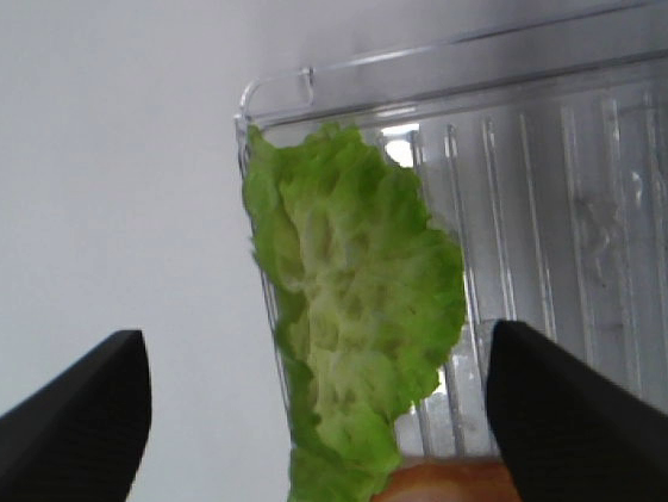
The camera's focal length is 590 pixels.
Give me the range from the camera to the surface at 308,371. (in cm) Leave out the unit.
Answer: 11.2
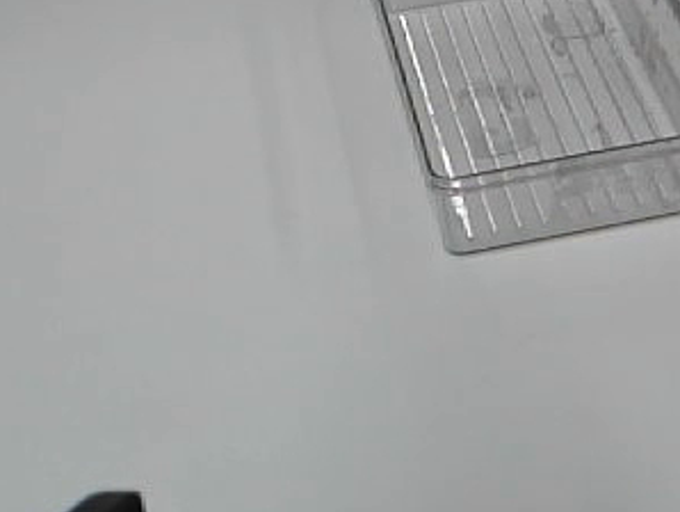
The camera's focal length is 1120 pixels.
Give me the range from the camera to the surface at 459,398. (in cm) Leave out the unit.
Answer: 42.7
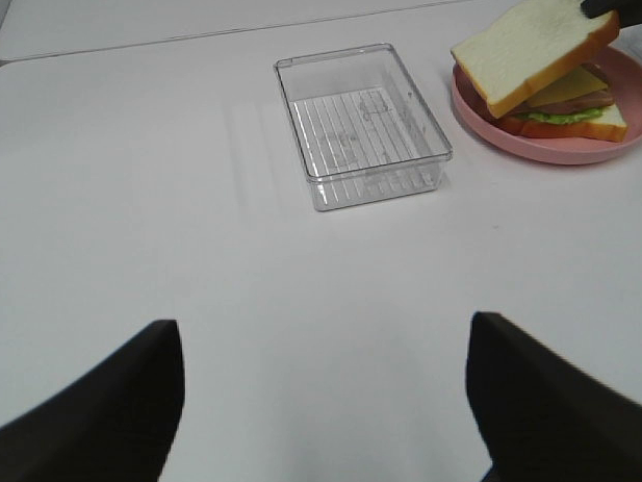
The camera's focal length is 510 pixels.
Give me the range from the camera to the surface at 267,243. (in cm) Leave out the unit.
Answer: 45.6
